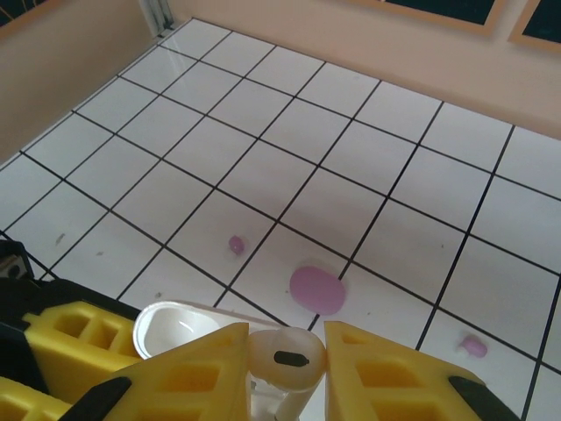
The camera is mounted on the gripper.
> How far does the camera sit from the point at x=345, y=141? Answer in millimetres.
485
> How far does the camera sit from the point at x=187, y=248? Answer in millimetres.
416
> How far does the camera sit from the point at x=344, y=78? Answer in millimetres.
554
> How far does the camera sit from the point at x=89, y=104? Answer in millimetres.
567
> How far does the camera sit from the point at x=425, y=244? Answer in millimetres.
396
